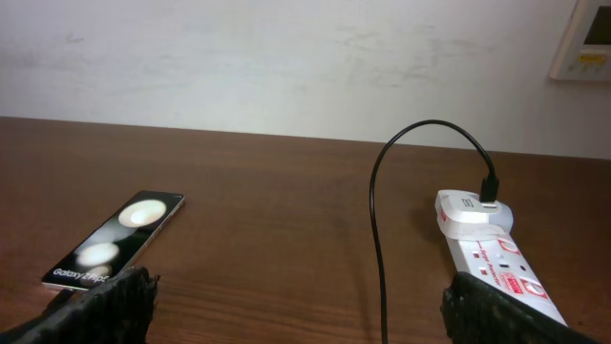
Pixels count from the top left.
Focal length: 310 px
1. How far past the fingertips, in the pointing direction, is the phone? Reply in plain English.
Roughly 18.9 centimetres ahead of the tips.
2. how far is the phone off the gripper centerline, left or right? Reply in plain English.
21.3 centimetres to the left, more or less.
